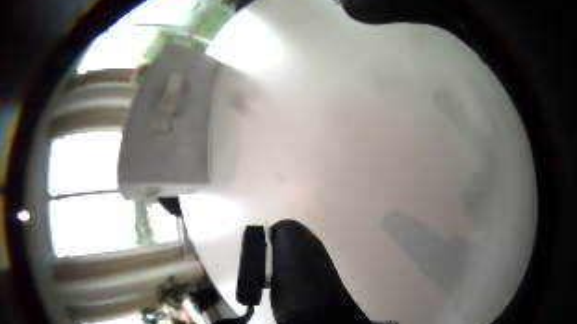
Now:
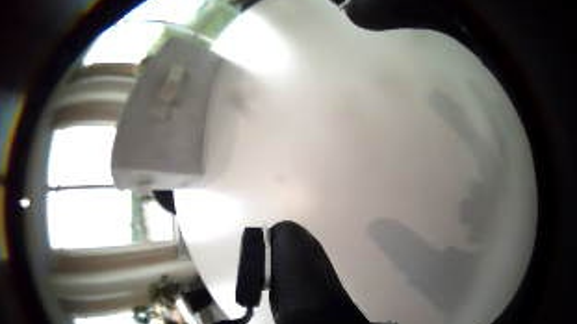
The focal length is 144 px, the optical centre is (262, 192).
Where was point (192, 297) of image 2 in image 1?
[199, 296]
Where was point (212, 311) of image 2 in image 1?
[220, 309]
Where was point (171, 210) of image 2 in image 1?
[175, 211]
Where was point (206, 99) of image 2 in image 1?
[206, 100]
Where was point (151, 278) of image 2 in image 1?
[157, 280]
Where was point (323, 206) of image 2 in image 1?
[327, 204]
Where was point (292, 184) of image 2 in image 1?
[295, 183]
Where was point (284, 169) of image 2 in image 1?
[287, 168]
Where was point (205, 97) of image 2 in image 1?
[204, 98]
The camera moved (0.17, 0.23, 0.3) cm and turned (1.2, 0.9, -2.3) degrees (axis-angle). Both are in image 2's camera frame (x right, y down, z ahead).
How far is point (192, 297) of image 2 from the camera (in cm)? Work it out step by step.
In image 1: (199, 296)
Lens distortion: too large to triangulate
Depth ≈ 150.6 cm
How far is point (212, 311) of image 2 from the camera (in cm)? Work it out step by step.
In image 1: (220, 309)
Lens distortion: too large to triangulate
Depth ≈ 165.8 cm
